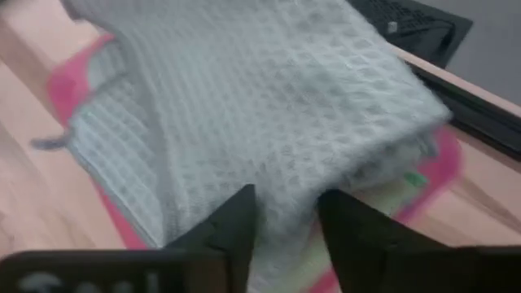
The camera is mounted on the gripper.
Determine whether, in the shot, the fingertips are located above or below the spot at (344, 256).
In the shot, the fingertips are above the spot at (344, 256).
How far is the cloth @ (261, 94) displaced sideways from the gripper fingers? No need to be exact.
It comes to 1 cm to the left.
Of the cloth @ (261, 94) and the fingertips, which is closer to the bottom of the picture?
The fingertips are closer to the bottom edge than the cloth @ (261, 94).
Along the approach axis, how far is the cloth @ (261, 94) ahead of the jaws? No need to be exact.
About 3 cm along the axis.
